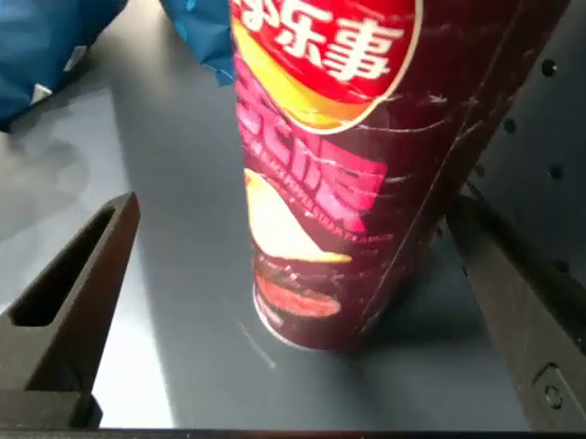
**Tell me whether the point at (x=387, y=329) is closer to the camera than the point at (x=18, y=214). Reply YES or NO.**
YES

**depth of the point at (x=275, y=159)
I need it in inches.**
3.7

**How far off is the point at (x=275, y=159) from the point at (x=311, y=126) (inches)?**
0.7

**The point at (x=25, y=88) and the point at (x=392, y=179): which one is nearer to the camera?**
point at (x=392, y=179)

